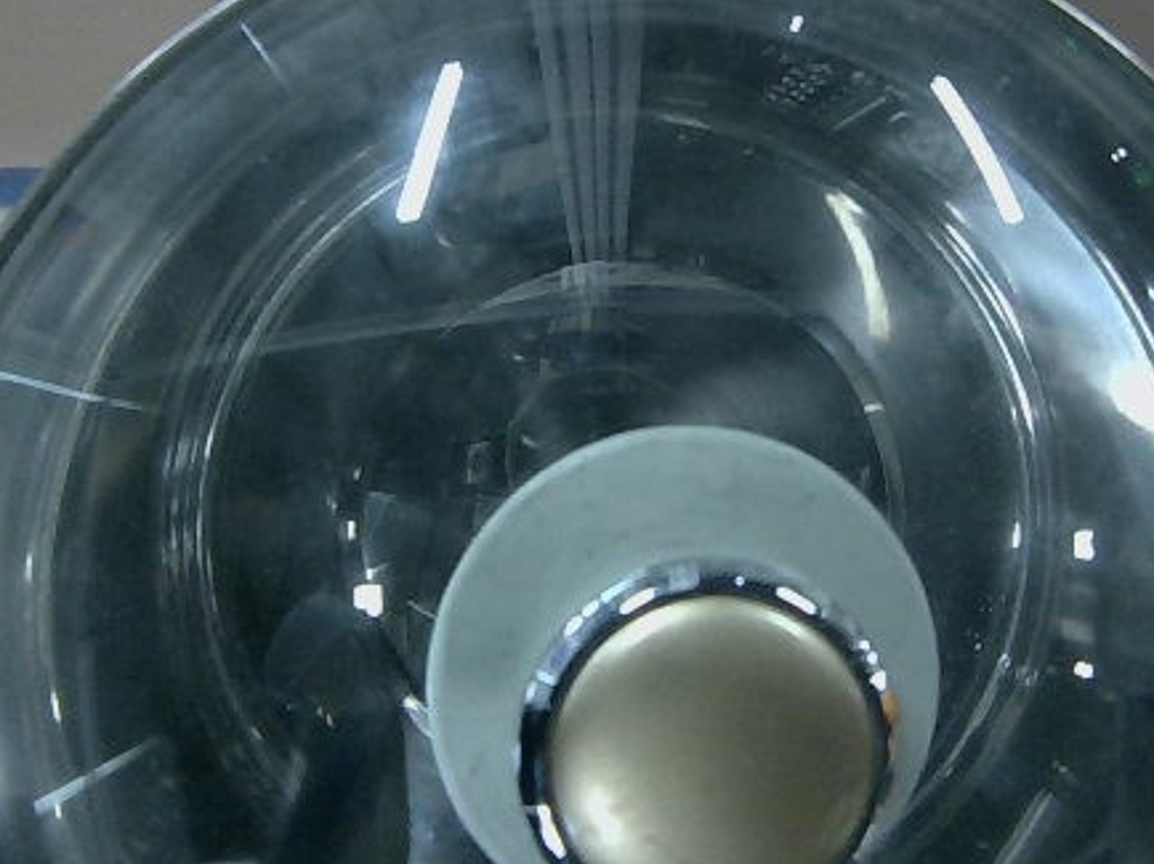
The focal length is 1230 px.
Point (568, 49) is 132 millimetres above the counter.
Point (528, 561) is 179 millimetres above the counter.
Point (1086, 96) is 144 millimetres above the counter.
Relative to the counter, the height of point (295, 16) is 141 millimetres.
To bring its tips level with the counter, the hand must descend 172 millimetres.
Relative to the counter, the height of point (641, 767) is 197 millimetres.
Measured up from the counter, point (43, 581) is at 133 millimetres.
